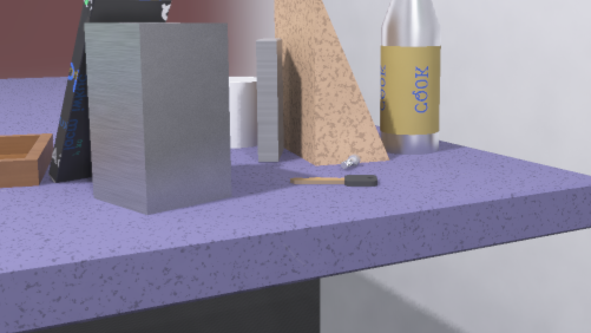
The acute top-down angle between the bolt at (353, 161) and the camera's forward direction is 24 degrees.
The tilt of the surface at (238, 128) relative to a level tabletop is 88 degrees.
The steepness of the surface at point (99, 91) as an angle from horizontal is 90 degrees.
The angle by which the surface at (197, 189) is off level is 90 degrees.
